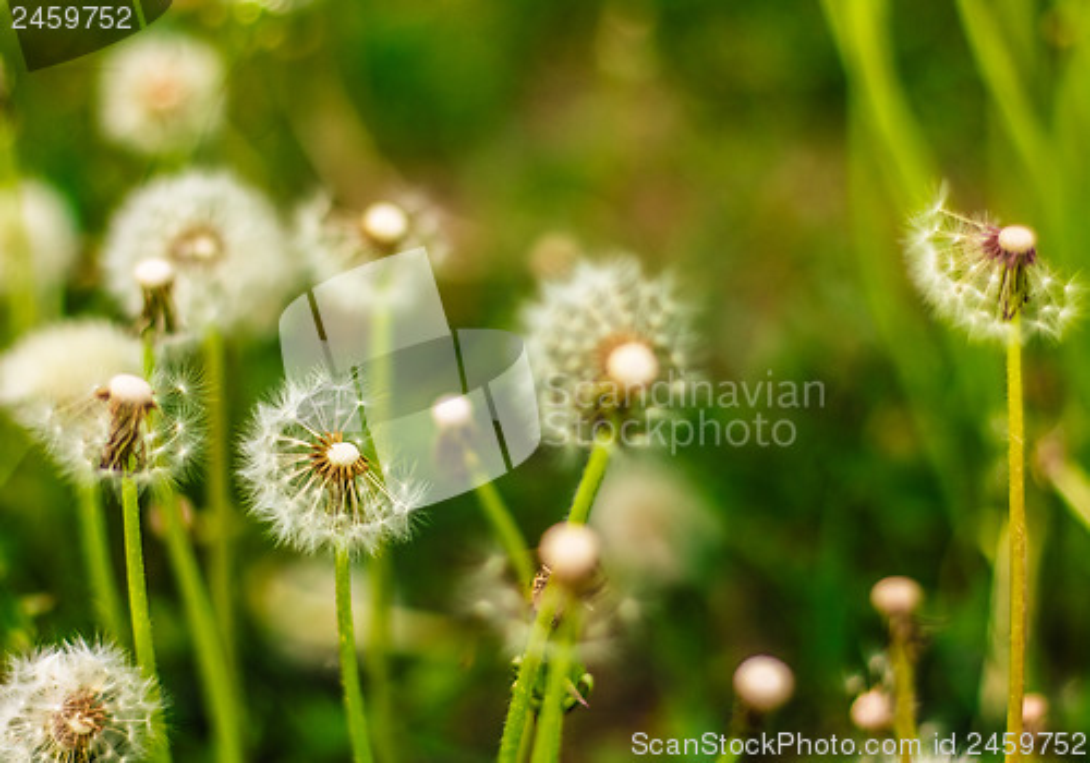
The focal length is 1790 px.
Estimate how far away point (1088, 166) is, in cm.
48.4
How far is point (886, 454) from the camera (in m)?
0.501
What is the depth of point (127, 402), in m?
0.320
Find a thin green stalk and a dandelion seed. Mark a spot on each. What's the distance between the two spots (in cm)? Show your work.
Thin green stalk: pixel (221, 500), depth ≈ 40.8 cm
Dandelion seed: pixel (201, 251), depth ≈ 42.8 cm
Offset across the image ≈ 5.9 cm
Depth offset = 42.8 − 40.8 = 2.0 cm
Distance = √(offset across the image² + depth offset²) = √(5.9² + 2.0²) = 6.2 cm
